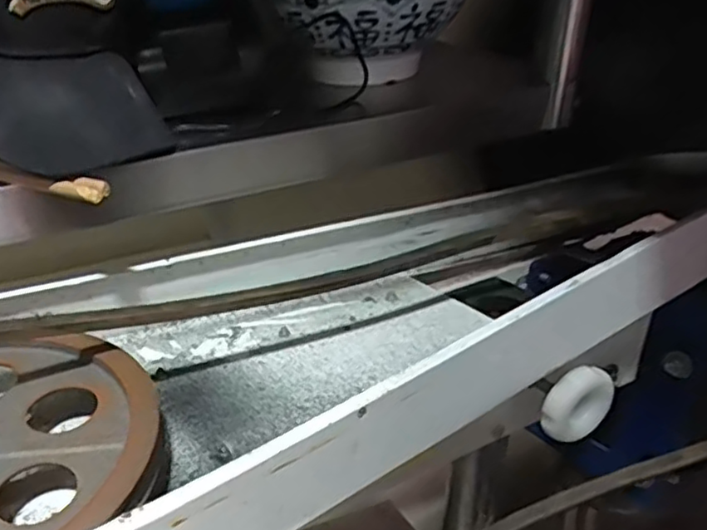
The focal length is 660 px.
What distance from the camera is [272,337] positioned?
1.602 ft

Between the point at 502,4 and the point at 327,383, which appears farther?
the point at 502,4

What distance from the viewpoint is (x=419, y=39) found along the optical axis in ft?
2.009

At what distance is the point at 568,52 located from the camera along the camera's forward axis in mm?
621

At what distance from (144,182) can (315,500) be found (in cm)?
27.5

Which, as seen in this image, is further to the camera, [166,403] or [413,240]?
[413,240]

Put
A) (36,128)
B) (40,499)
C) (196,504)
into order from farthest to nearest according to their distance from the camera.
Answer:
(36,128), (40,499), (196,504)

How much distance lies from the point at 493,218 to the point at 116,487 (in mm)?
420

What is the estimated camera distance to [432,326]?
502 mm

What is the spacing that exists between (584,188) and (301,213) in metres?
0.281

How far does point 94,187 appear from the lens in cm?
40.1

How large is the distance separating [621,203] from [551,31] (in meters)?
0.164

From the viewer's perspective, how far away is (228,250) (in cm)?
50.6

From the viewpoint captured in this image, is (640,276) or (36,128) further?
(640,276)

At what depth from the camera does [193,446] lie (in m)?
0.373

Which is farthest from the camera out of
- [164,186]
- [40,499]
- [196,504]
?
[164,186]

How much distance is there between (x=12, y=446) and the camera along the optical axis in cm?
32.4

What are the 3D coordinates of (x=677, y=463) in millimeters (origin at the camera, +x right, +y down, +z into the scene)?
(173, 112, 383)

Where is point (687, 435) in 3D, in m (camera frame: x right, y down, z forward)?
(0.297, 0.161, 0.642)

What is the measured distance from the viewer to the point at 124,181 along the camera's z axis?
18.90 inches

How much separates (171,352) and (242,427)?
10.7 cm

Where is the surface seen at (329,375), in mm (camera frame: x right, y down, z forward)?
(-18, 76, 443)

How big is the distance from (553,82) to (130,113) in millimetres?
368
